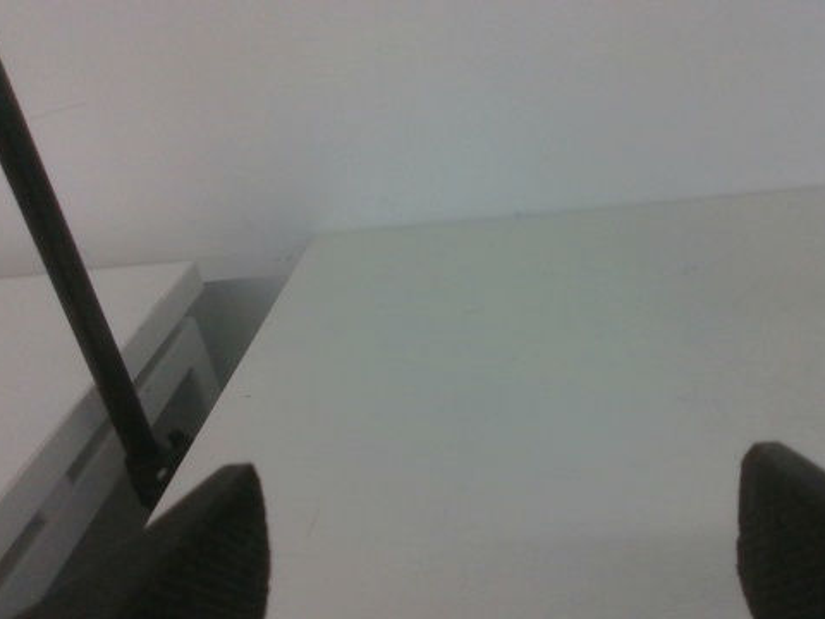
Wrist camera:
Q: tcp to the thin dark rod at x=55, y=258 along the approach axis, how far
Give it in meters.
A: About 0.315m, forward only.
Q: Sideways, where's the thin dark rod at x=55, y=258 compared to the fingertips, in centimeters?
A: 24.0cm to the left or so.
